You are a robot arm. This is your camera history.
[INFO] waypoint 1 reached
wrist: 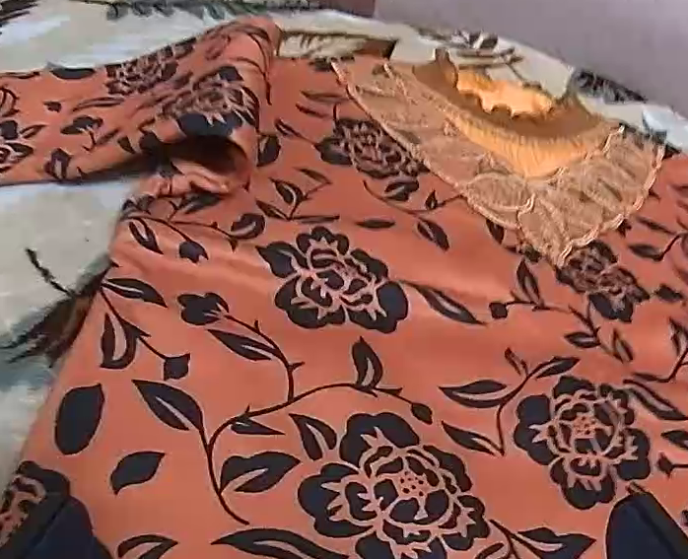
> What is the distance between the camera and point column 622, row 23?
23.6 inches
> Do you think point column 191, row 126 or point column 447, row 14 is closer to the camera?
Point column 191, row 126
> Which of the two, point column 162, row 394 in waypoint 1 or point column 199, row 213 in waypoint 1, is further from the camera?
Point column 199, row 213 in waypoint 1
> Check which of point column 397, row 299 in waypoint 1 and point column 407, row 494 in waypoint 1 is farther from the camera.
Point column 397, row 299 in waypoint 1
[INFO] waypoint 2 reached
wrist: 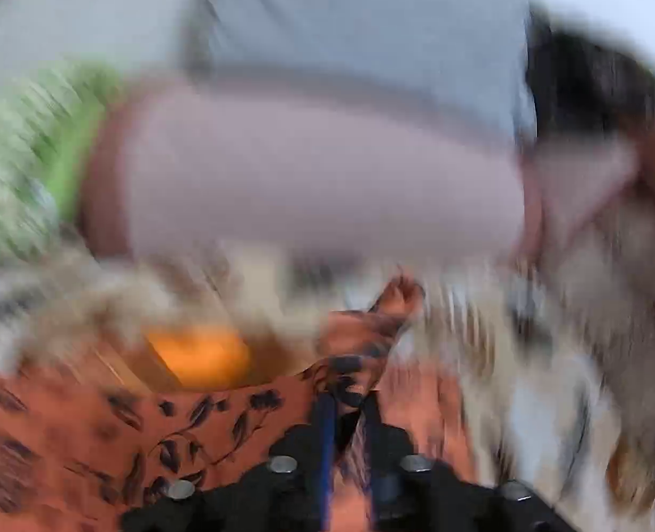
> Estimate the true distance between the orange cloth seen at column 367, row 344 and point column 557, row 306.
19.7 inches
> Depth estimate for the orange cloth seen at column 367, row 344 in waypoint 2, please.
5.8 inches
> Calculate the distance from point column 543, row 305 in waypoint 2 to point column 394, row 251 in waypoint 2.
10.7 inches
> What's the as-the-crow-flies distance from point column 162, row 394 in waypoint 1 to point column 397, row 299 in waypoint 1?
5.2 inches
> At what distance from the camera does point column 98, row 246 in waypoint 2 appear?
14.8 inches
